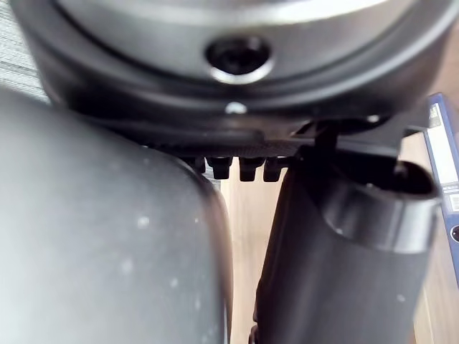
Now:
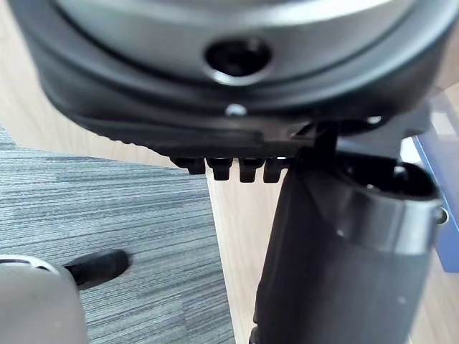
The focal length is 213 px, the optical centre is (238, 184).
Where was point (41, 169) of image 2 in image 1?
hidden
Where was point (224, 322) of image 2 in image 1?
hidden
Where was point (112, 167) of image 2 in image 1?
hidden
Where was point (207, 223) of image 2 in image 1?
hidden
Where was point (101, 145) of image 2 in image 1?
hidden
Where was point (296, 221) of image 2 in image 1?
on the gripper
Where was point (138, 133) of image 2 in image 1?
on the gripper
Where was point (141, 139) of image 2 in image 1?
on the gripper
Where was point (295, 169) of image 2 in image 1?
on the gripper
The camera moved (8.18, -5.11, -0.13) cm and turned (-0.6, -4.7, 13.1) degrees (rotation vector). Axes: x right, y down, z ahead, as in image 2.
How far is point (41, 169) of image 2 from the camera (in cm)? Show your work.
In image 1: hidden, so can't triangulate
Depth by eye: about 48.7 cm
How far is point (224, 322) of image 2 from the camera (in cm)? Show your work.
In image 1: hidden, so can't triangulate
Depth by eye: about 56.3 cm
